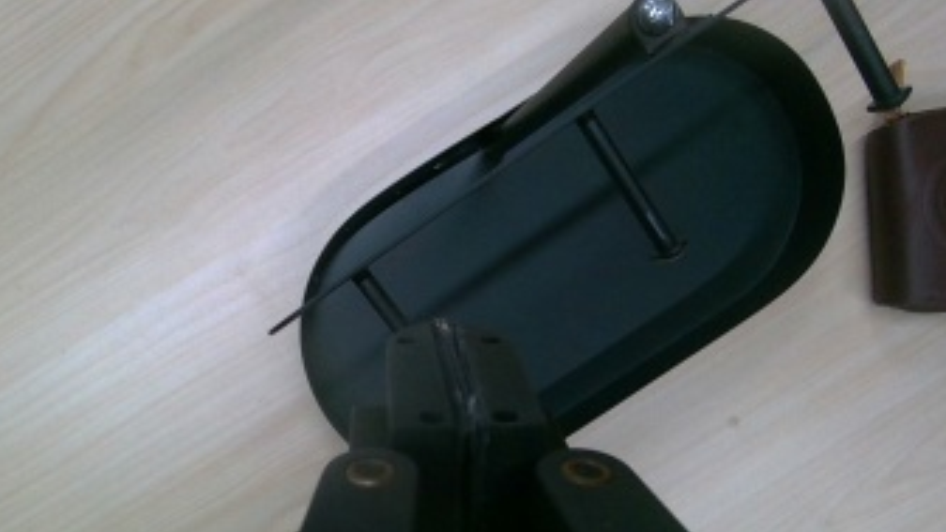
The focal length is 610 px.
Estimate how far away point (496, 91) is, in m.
0.324
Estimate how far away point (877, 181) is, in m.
0.325
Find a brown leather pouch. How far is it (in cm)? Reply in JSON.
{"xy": [927, 147], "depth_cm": 30.9}
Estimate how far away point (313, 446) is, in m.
0.332
